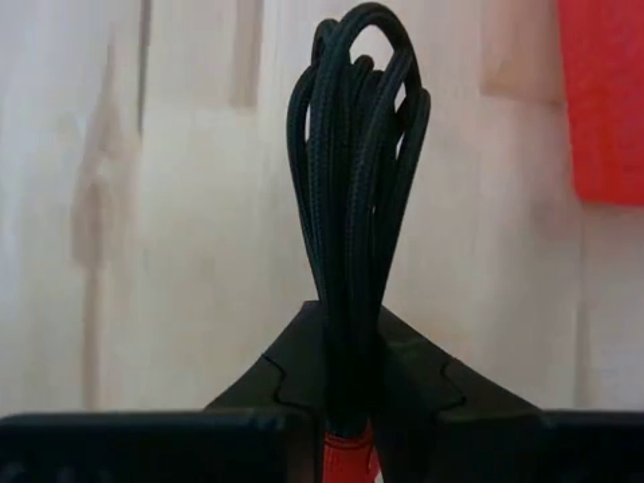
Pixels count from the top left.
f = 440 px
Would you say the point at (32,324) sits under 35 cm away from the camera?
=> yes
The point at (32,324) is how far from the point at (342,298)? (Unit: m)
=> 0.147 m
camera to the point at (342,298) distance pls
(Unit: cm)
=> 8.6 cm
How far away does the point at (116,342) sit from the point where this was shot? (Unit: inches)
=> 6.7 in
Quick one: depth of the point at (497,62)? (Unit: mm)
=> 193 mm
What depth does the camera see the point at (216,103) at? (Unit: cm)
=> 18.0 cm
